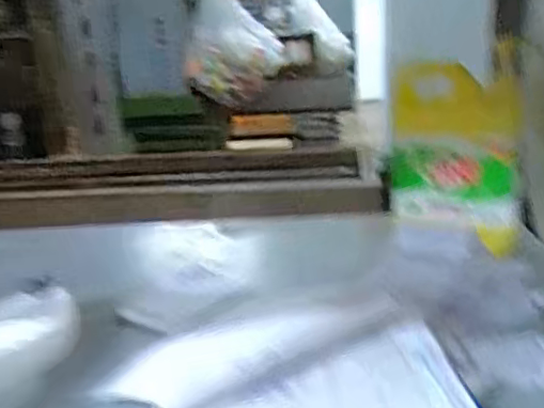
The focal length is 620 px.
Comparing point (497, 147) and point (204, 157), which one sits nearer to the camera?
point (497, 147)

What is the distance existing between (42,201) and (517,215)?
1.370 meters

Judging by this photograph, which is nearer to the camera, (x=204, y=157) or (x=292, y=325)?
(x=292, y=325)

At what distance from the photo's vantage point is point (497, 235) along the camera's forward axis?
68.9cm

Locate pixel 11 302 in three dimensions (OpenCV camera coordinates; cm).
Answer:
(-23.3, 8.9, 56.4)

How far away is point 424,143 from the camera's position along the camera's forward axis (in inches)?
27.80

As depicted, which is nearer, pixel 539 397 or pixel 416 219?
pixel 539 397

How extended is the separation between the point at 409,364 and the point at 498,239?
0.286 m

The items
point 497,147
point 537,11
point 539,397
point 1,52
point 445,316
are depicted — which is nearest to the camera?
point 539,397

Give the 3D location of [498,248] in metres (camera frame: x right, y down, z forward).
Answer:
(0.257, 0.050, 0.691)

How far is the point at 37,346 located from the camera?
1.531 feet

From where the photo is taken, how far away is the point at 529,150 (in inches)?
26.38

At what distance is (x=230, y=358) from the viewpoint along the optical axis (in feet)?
1.605

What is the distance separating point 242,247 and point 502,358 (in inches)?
17.00

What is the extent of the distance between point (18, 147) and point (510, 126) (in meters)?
2.332

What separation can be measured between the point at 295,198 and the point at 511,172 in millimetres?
948

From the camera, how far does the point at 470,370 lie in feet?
1.565

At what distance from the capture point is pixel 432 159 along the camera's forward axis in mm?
707

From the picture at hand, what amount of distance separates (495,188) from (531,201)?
0.041 meters

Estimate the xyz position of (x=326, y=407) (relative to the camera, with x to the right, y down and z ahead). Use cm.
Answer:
(3.8, 14.3, 43.3)

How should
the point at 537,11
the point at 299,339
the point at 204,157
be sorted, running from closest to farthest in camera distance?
the point at 299,339 < the point at 537,11 < the point at 204,157

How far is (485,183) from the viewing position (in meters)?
0.691

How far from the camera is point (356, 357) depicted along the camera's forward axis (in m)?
0.487
